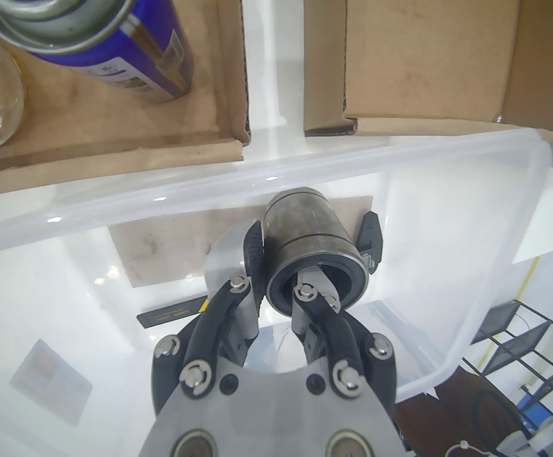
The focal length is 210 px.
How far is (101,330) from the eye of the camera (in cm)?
18.0

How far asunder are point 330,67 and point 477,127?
0.289ft

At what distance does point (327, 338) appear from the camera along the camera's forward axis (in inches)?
2.87

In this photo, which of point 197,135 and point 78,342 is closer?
point 197,135

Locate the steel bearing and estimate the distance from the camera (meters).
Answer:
(306, 234), 0.112 meters

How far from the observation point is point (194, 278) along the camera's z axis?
0.590 feet

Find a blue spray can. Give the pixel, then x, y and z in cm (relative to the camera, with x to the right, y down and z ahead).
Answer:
(130, 47), at (-4.0, -5.3, 5.4)

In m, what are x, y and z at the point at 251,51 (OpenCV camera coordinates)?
(-0.013, -0.116, 0.123)

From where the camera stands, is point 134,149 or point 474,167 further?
point 474,167

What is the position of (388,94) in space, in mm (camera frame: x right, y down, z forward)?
(87, -109, 150)

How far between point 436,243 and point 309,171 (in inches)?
9.63

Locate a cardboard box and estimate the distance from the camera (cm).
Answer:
(423,56), 14.3 cm

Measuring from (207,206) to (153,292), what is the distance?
0.092 m

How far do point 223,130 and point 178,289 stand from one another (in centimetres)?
13.5

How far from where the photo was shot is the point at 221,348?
0.243ft

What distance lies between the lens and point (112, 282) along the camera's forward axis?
165mm

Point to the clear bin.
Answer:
(449, 300)

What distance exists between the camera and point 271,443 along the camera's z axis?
47 millimetres

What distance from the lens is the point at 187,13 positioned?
106 millimetres

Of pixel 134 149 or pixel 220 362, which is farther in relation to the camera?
pixel 134 149

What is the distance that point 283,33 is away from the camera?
122 mm
